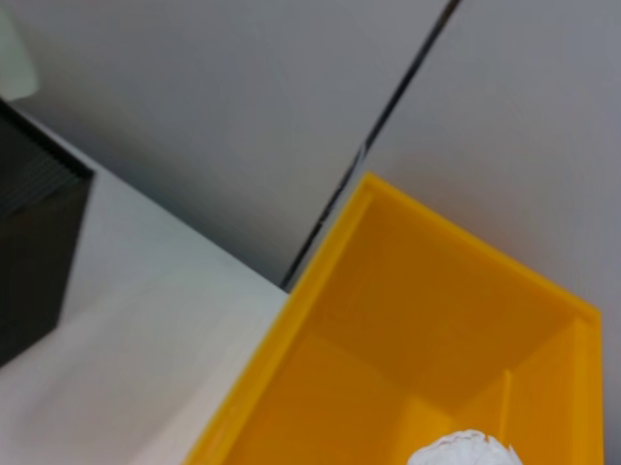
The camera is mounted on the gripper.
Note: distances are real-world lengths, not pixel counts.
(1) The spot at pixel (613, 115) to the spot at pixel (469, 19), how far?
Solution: 8.5cm.
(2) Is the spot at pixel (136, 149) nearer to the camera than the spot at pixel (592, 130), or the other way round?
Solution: The spot at pixel (592, 130).
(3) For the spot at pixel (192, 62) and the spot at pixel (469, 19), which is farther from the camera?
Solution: The spot at pixel (192, 62).
